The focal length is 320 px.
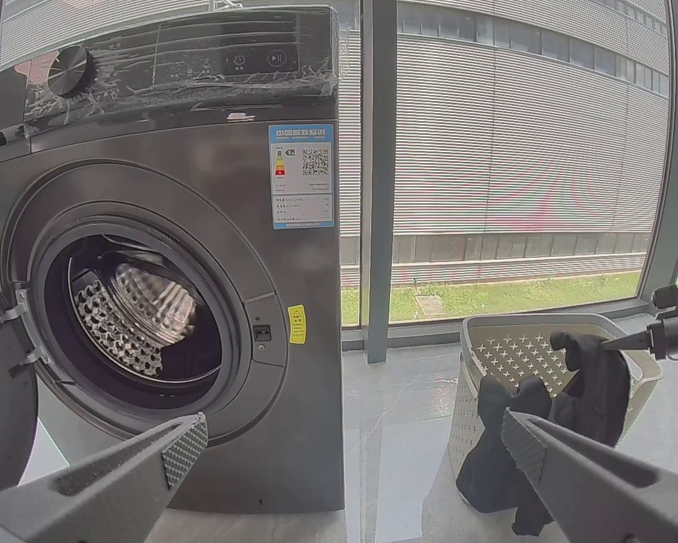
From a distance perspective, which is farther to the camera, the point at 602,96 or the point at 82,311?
the point at 602,96

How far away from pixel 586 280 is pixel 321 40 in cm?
150.7

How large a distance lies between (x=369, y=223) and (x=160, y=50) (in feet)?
2.284

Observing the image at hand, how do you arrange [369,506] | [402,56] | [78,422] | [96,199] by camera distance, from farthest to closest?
[402,56] > [369,506] > [78,422] > [96,199]

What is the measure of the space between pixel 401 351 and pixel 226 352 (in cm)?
82.3

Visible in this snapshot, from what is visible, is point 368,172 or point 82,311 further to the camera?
point 368,172

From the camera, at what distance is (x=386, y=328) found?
101.5cm

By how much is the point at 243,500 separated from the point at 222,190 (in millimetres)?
568

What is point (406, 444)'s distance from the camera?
734 millimetres

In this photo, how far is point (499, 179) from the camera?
0.987 metres

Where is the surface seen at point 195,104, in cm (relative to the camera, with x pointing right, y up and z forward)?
(-14.4, 16.5, 27.7)

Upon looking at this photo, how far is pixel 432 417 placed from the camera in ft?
2.667

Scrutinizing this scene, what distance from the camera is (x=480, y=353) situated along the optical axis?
2.169ft

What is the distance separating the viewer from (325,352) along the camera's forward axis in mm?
402

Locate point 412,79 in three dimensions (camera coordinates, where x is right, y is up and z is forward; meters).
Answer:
(0.221, 0.579, 0.843)

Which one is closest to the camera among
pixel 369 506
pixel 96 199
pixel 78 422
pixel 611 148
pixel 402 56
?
pixel 96 199

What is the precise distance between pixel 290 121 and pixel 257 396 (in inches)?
14.09

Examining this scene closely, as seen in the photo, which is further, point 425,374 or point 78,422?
point 425,374

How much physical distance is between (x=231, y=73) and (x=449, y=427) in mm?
891

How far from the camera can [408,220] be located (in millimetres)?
1025

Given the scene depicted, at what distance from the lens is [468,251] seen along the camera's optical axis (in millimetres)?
1093

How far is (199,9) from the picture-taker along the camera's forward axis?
28.11 inches

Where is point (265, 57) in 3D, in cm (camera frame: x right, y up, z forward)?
(-7.3, 20.7, 26.5)
